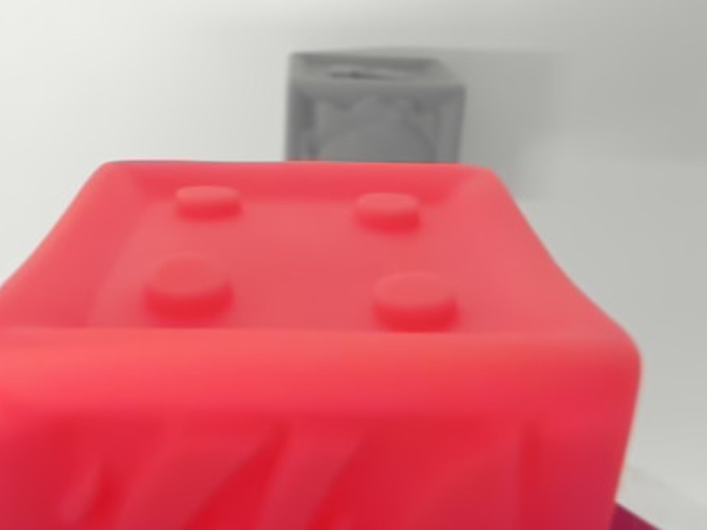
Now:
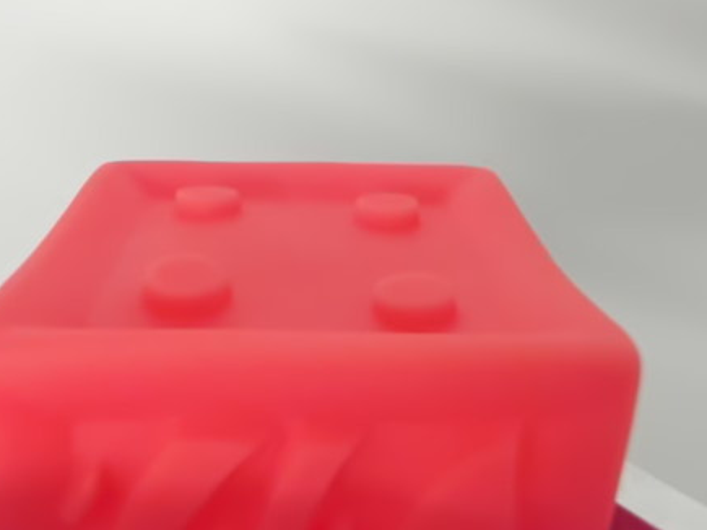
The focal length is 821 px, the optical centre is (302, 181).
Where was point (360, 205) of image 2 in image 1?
moved
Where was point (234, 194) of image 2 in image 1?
moved
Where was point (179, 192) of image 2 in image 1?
moved
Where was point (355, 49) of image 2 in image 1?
out of view
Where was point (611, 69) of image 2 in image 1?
out of view
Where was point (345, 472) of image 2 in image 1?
moved
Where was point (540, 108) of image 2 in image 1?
out of view
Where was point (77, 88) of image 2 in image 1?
out of view
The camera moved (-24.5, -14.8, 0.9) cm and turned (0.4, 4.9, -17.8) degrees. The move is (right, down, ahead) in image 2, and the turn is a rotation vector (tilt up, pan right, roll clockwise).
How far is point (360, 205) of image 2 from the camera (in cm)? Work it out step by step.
Same point in image 1: it moved, so can't triangulate
Depth by eye ≈ 9.4 cm
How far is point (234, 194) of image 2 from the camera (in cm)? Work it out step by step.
Same point in image 1: it moved, so can't triangulate
Depth by eye ≈ 9.5 cm
